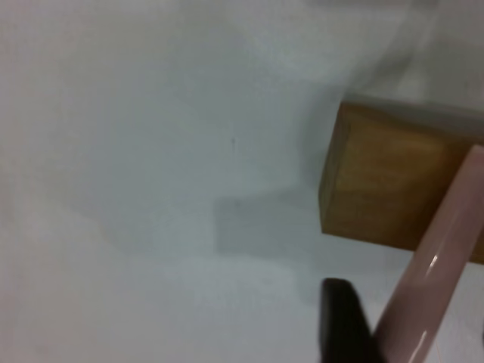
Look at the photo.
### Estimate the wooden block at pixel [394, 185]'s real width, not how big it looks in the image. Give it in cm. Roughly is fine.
3

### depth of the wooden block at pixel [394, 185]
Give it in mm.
120

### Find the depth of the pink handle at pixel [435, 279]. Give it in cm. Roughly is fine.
11

